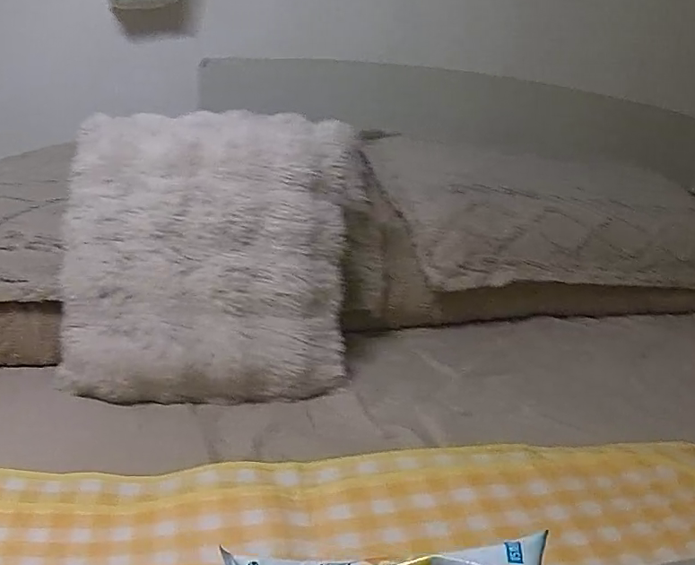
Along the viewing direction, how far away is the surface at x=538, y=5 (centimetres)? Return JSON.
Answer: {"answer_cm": 130}
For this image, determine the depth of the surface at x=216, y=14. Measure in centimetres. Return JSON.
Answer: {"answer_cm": 115}
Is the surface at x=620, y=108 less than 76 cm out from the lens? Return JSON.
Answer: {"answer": false}
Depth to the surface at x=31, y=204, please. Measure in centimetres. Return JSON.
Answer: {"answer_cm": 87}
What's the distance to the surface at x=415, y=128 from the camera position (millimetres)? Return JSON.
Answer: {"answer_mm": 1314}
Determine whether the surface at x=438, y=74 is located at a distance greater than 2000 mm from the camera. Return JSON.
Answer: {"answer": false}
